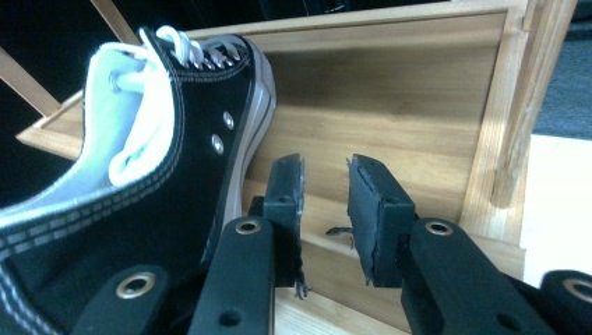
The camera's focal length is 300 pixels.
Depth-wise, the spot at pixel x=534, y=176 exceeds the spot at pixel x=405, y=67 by 11.5 cm.
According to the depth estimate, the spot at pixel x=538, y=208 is 29.7 cm from the camera.
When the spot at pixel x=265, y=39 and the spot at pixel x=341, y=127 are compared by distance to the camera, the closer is the spot at pixel x=341, y=127.
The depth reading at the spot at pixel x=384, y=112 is 18.2 cm.
